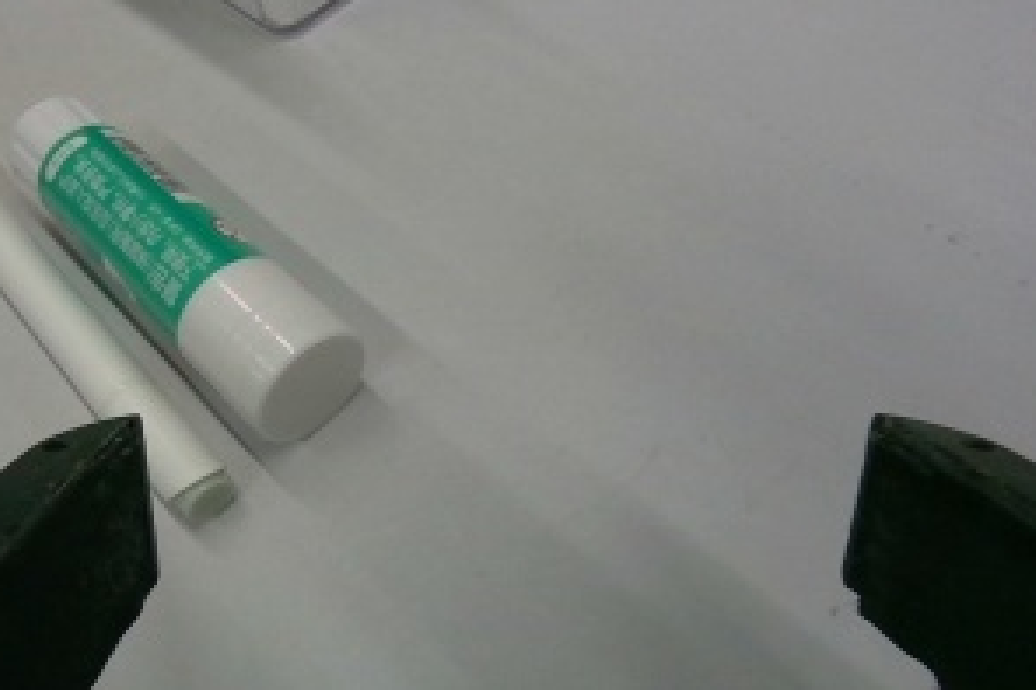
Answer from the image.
If the camera image were flipped horizontally, on which side of the thin white stick seen at (x=106, y=380) would the glue stick seen at (x=264, y=341) appear, right or left?

Left

If a gripper meant to grasp the rightmost of the thin white stick seen at (x=106, y=380) or the glue stick seen at (x=264, y=341) in the image slipped onto the other one, which did it end up grasping?

The thin white stick

